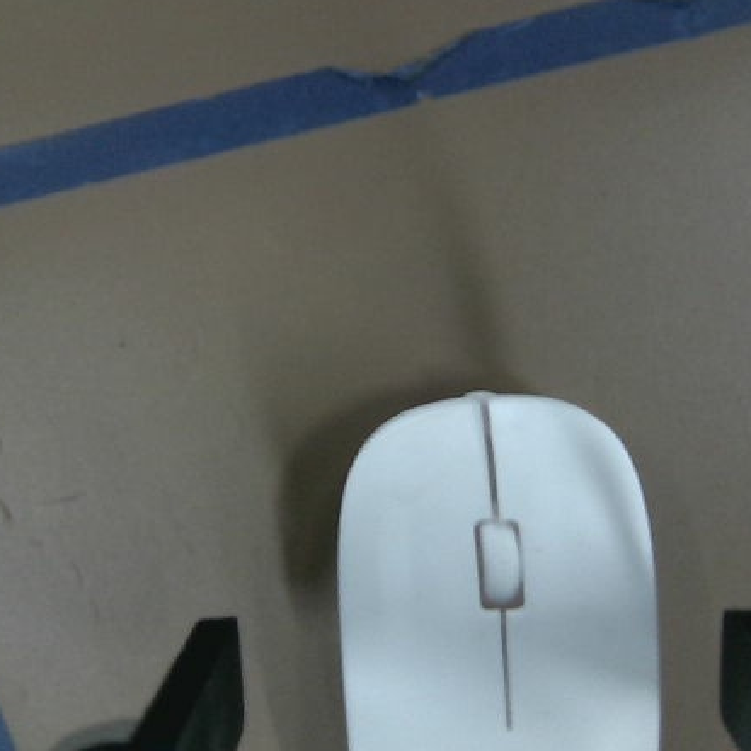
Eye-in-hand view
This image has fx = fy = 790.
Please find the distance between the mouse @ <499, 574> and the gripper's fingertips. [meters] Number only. 0.029
